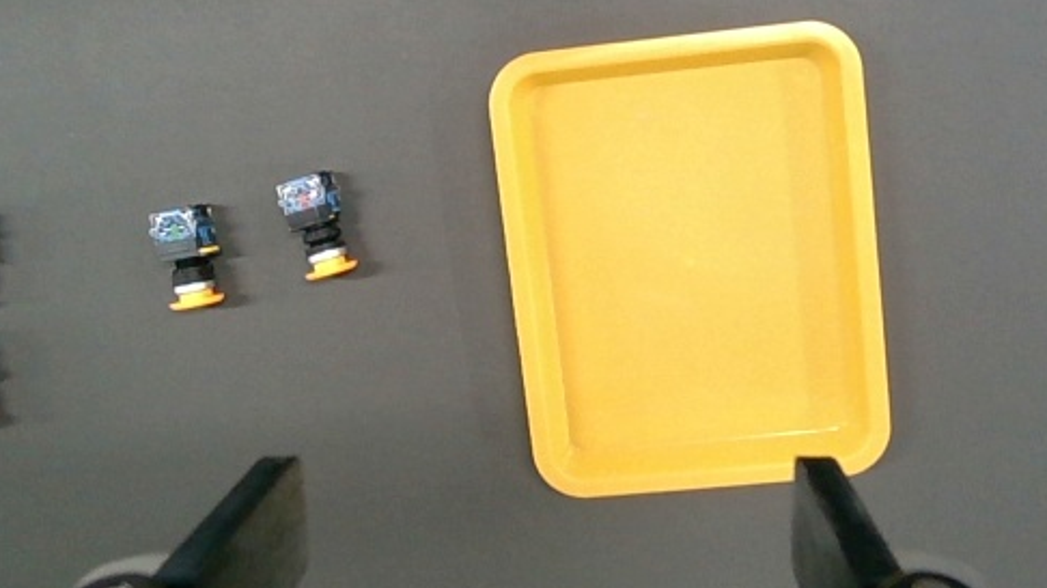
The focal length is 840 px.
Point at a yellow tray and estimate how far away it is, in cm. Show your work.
Location: (690, 194)
Opposite edges: (670, 37), (718, 484)
Apparent span = sqrt((718 - 670)^2 + (484 - 37)^2) = 450 px
Physical span: about 33.3 cm
Distance from the camera = focal length * physical span / apparent span = 840 * 33.3 / 450 = 62.2 cm
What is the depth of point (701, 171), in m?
0.625
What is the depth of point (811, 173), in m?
0.620
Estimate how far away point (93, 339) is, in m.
0.676
